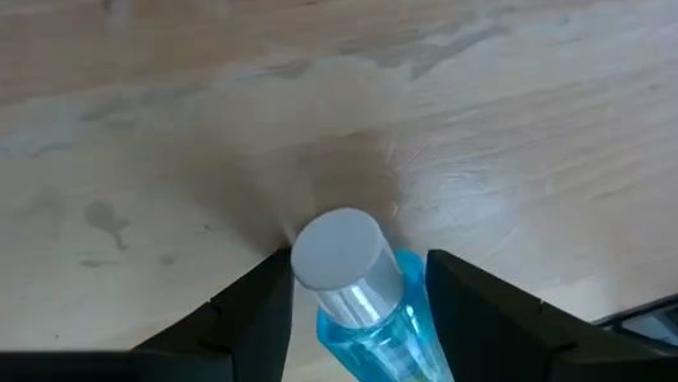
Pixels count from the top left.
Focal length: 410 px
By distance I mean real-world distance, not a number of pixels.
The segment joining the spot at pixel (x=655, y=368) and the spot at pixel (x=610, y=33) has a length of 7.8 centimetres.
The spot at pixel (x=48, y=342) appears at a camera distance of 10.1 centimetres.
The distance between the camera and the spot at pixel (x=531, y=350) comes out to 6.3 centimetres.
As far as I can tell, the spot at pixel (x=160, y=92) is 7.0 centimetres from the camera.
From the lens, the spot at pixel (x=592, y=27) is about 9.0 centimetres away.
